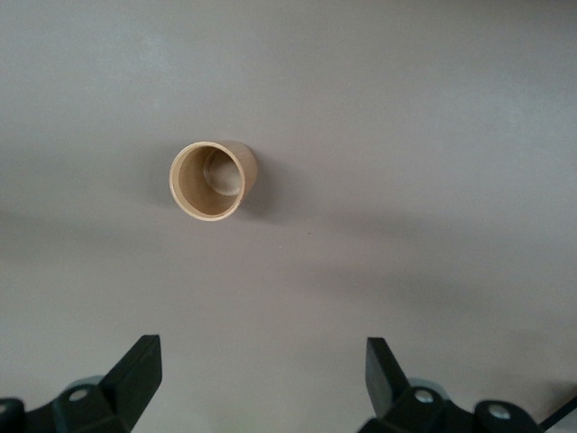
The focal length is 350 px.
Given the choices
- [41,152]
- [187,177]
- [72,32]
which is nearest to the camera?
[187,177]

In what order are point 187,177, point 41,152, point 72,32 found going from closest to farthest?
point 187,177 → point 72,32 → point 41,152

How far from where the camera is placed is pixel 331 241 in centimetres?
51.4

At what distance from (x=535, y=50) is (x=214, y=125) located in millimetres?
433

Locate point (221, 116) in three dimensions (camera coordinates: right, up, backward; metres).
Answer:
(-0.094, 0.136, -0.471)

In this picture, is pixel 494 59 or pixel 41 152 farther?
pixel 41 152

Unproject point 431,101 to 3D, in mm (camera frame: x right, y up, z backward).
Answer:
(189, 156, -466)

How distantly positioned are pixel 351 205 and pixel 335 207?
2.2cm

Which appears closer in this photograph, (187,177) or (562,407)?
(187,177)

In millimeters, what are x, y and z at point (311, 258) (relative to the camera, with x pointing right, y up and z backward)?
(31, -60, -520)

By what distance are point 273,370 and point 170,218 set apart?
295mm

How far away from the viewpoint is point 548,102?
465 mm

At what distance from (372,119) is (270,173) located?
0.515ft

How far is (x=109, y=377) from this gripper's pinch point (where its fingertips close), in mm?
70

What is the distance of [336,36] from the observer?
17.56 inches

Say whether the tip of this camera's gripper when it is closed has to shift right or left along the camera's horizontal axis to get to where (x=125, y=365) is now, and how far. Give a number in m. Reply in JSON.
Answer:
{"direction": "left", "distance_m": 0.048}

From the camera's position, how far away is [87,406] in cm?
10.0

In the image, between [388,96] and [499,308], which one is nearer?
[388,96]

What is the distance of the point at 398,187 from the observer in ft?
1.621

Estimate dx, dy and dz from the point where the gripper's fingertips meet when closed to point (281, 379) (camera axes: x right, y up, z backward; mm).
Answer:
(-4, -206, -409)

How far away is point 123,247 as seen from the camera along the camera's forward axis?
51.6cm

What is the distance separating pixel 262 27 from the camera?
1.456ft

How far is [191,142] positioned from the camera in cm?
48.0

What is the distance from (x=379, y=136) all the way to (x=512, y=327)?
0.374 meters

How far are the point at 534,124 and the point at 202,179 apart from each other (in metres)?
0.458

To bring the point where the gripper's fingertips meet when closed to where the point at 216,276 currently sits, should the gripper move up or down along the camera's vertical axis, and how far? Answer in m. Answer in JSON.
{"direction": "down", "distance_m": 0.029}

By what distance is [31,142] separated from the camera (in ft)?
1.571
